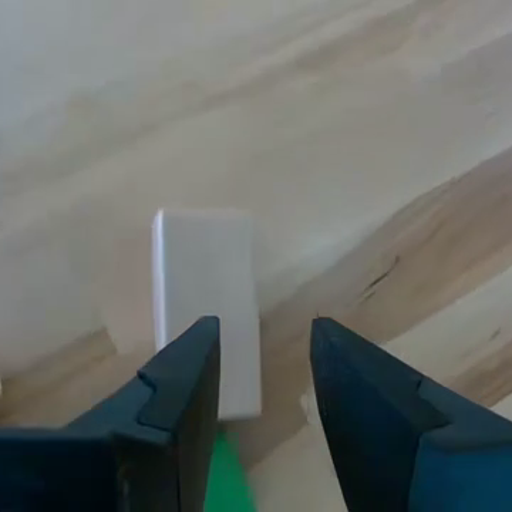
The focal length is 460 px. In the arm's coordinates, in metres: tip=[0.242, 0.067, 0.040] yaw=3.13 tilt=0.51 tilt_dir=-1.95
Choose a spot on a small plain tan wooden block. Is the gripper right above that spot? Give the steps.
Small plain tan wooden block: pixel (204, 285)
Spot straight below the gripper: (233, 334)
Gap right in the picture ≈ -0.009 m
Gap up in the picture ≈ 0.017 m
Picture right, in the arm's axes = (cos(yaw), sin(yaw)) = (cos(3.13), sin(3.13)) = (-1.000, 0.012)
Picture up, in the arm's axes = (-sin(yaw), cos(yaw)) = (-0.012, -1.000)
Move = gap right · picture right + gap up · picture up = -0.009 · (-1.000, 0.012) + 0.017 · (-0.012, -1.000) = (0.009, -0.017) m
Goal = tip + move = (0.242, 0.067) + (0.009, -0.017) = (0.251, 0.050) m
Distance to move = √(0.009² + (-0.017)²) = 0.019 m
Lined up (within 0.02 m)? 0.019 < 0.02, so yes
